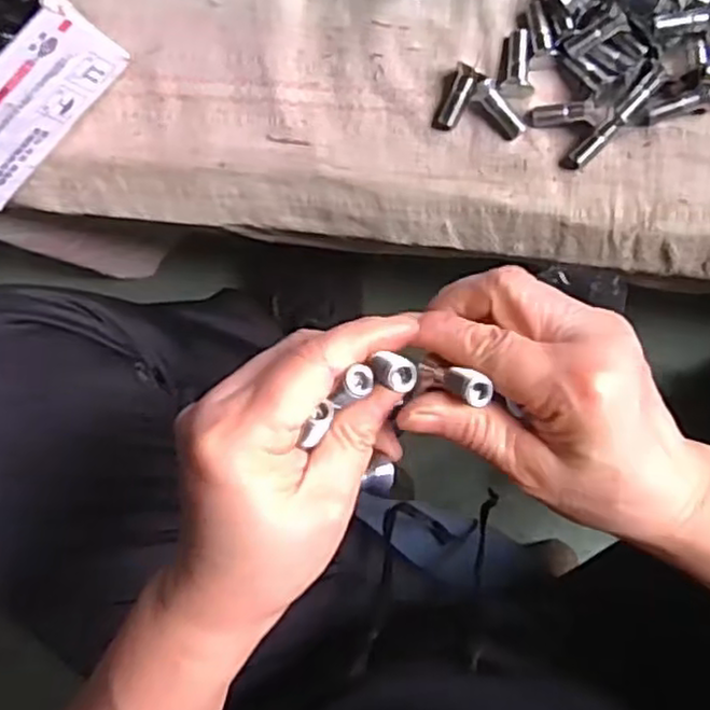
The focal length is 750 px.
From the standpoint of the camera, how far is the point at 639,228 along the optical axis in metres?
0.406

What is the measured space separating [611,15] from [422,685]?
0.362 m

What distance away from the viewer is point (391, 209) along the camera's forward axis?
441 millimetres

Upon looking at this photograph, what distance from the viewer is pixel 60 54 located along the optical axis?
423mm

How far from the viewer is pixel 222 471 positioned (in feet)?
0.807

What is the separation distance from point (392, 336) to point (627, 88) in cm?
23.3

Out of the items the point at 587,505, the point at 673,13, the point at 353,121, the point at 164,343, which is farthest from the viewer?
the point at 164,343

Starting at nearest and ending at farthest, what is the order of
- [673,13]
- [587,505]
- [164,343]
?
[587,505]
[673,13]
[164,343]

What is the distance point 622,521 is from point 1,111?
38.3 centimetres

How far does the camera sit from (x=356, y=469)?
0.887ft

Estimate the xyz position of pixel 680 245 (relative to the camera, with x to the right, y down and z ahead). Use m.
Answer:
(0.189, -0.064, 0.408)

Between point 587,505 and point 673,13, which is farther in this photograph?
point 673,13

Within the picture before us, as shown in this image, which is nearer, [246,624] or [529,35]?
[246,624]

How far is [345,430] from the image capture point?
269 millimetres

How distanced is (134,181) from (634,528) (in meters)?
0.363

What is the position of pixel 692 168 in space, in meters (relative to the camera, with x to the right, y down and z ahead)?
(0.189, -0.105, 0.391)

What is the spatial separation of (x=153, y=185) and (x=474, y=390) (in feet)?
0.981

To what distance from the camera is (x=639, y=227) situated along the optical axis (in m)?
0.405

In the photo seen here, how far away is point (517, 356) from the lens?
0.254m

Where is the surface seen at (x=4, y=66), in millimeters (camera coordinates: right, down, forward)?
(-177, -150, 410)

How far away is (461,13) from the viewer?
0.422 m

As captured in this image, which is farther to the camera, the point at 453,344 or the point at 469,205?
the point at 469,205

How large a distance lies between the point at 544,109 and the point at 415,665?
309 mm
